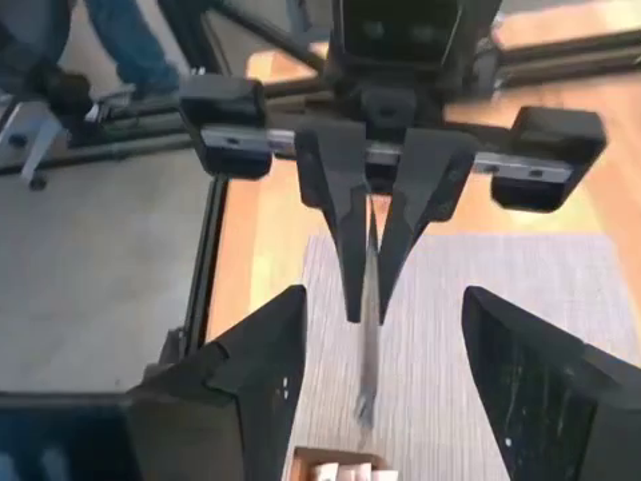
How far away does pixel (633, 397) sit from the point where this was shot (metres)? 0.055 metres.
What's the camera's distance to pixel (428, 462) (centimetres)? The camera is 38.8 centimetres from pixel (428, 462).
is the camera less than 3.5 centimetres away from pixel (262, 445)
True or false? false
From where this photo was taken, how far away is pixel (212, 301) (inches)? Estimated at 21.0 inches.
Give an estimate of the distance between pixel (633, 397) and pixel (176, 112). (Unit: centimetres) Approximately 76.2 centimetres.
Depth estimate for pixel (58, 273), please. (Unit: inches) Maybe 67.9 inches.
